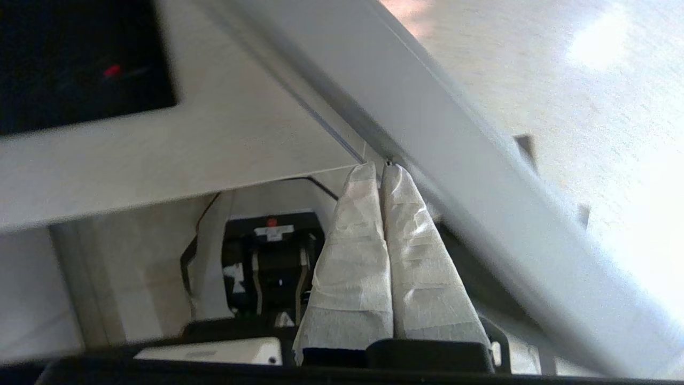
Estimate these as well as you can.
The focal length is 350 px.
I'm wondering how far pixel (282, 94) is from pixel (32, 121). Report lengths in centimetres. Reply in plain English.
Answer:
The Euclidean distance from pixel (32, 121) to pixel (282, 94) measures 26.8 cm.
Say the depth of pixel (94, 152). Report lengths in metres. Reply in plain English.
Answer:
Along the camera's viewing axis, pixel (94, 152) is 0.375 m out.
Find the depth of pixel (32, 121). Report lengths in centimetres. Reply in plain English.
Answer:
The distance from the camera to pixel (32, 121) is 36.7 cm.
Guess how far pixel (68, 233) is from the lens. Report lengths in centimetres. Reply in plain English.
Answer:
Looking through the camera, pixel (68, 233) is about 123.8 cm away.
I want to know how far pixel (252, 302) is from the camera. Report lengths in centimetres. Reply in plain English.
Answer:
The distance from the camera to pixel (252, 302) is 106.1 cm.
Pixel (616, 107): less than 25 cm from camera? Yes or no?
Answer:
No
